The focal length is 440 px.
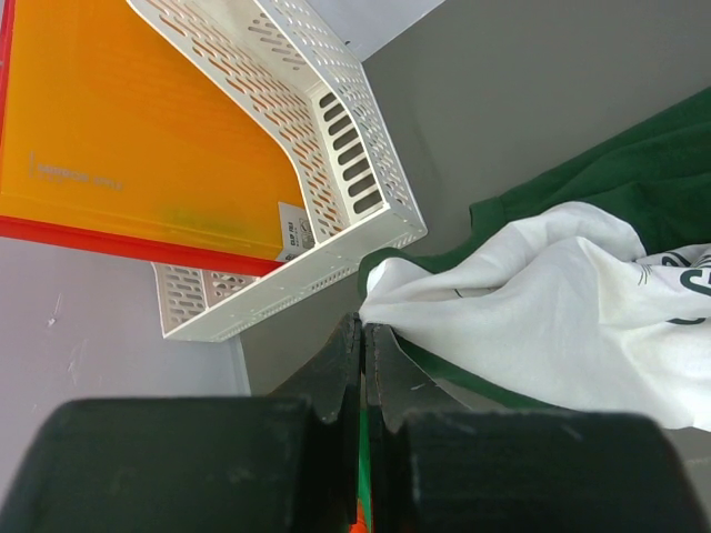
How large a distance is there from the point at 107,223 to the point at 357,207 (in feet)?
0.886

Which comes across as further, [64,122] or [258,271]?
[258,271]

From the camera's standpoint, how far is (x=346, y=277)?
0.506 metres

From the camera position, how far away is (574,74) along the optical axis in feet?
1.348

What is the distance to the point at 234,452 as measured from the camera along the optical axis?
0.032 metres

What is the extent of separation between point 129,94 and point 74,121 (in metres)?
0.060

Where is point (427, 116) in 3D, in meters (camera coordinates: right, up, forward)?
(0.074, 0.171, 0.489)

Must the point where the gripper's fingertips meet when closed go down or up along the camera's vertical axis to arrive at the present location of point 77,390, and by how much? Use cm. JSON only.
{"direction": "down", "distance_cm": 10.8}

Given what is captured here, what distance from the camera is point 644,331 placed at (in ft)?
0.921

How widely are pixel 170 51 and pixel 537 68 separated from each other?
36.1 cm

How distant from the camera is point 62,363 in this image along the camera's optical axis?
442mm

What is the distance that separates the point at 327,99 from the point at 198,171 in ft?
0.819

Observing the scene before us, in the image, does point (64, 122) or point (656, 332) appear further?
point (64, 122)

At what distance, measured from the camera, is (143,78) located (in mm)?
380

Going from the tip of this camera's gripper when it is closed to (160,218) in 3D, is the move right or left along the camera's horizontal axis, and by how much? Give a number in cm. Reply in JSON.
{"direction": "left", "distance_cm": 16.1}

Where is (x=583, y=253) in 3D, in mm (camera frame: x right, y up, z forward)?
(136, 8, 264)

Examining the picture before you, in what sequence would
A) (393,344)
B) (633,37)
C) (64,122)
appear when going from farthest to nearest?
1. (633,37)
2. (64,122)
3. (393,344)

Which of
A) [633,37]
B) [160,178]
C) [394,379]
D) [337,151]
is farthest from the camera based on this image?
[337,151]

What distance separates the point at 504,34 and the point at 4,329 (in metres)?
0.584

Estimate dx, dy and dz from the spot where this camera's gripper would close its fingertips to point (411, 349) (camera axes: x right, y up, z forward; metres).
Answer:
(0.017, -0.010, 0.007)

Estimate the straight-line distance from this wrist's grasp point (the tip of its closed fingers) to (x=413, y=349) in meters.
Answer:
0.023

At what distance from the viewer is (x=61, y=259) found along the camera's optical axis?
0.483m

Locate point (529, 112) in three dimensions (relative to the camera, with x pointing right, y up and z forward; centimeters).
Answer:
(16.7, 15.3, 42.8)

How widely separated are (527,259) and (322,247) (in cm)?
20.5

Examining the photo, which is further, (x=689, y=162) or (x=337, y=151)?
(x=337, y=151)

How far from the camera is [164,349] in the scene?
541mm

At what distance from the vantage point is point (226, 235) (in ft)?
1.264
